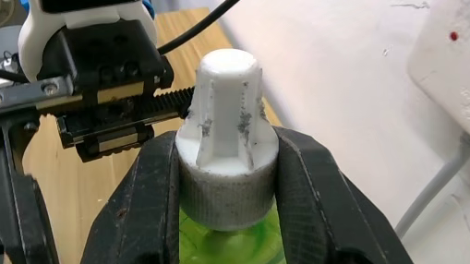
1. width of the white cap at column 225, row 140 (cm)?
About 2.5 cm
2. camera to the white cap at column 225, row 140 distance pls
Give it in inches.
About 3.2 in
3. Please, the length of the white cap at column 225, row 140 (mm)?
About 44 mm
